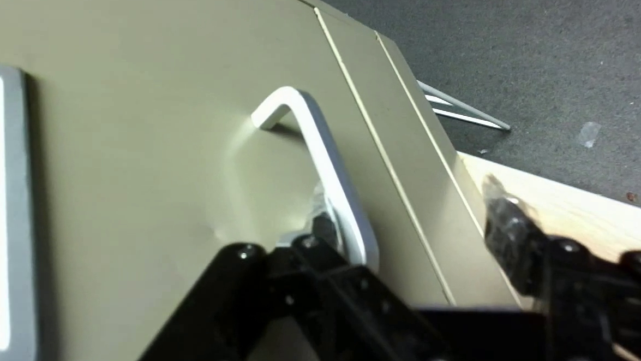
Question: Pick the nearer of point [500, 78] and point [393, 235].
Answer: Point [393, 235]

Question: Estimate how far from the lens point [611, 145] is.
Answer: 107.9 cm

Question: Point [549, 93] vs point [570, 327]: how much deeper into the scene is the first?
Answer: 110.3 cm

